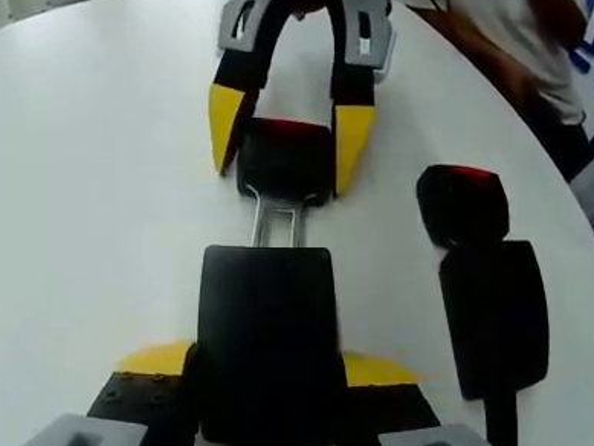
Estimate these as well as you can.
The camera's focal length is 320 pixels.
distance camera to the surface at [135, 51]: 27.4 cm.
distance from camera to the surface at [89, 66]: 25.4 cm.
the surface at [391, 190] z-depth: 19.3 cm.
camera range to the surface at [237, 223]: 16.6 cm.
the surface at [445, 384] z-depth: 12.7 cm.
